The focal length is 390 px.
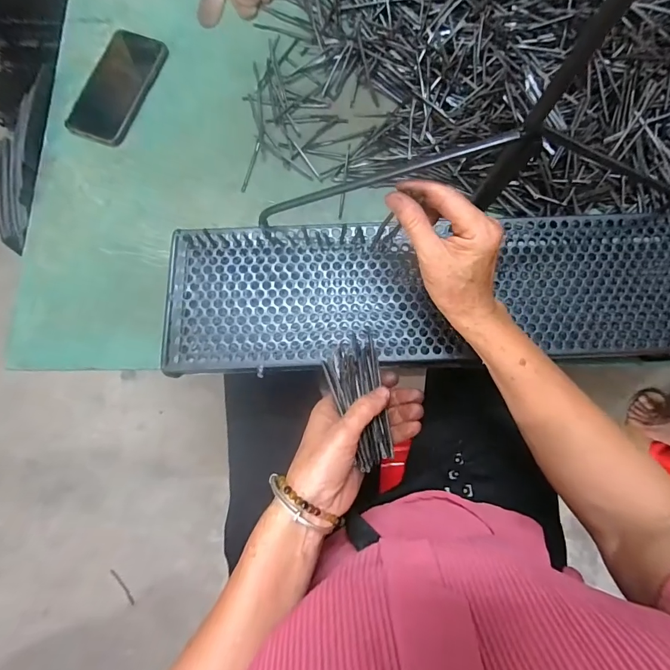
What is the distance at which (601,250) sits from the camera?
367mm

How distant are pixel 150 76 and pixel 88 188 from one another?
0.585 feet

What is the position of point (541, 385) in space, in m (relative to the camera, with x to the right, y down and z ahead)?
(0.163, 0.038, 0.298)

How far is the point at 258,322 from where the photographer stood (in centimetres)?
38.0

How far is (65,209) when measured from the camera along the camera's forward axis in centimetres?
49.2

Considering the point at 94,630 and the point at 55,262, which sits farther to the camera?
the point at 94,630

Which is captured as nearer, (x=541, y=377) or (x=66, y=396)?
(x=541, y=377)

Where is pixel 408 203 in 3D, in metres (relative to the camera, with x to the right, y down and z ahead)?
(0.058, -0.104, 0.288)

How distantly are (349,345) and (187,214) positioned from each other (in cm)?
28.3

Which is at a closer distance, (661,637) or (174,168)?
(661,637)

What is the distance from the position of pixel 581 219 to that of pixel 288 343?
0.322 m

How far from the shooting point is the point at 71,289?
0.460m

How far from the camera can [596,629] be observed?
214mm

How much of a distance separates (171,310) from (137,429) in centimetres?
78.4

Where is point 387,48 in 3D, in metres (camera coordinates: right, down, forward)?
(0.071, -0.385, 0.474)

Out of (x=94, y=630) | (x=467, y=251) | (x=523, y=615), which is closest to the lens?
(x=523, y=615)

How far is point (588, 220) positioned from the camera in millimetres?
368

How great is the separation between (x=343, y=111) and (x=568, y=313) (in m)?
0.382

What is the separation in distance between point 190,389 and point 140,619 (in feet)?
1.775

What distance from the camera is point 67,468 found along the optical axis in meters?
1.033

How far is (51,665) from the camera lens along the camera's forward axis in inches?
43.02

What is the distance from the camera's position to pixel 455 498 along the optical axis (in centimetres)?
45.2

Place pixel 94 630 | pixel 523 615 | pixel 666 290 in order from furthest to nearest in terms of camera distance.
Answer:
1. pixel 94 630
2. pixel 666 290
3. pixel 523 615
